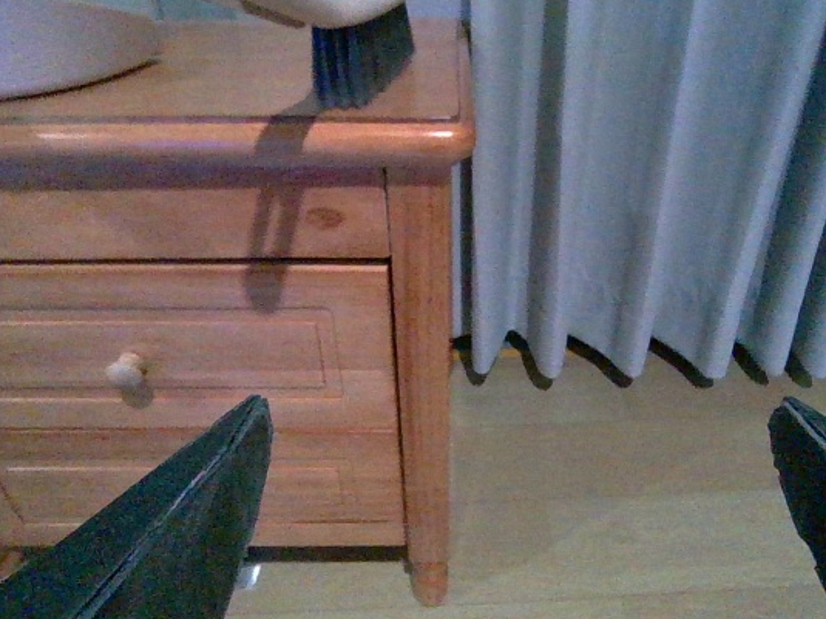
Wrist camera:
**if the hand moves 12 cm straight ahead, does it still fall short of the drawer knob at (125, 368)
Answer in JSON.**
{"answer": true}

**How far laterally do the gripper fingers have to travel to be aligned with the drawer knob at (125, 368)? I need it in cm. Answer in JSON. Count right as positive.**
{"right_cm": -25.1}

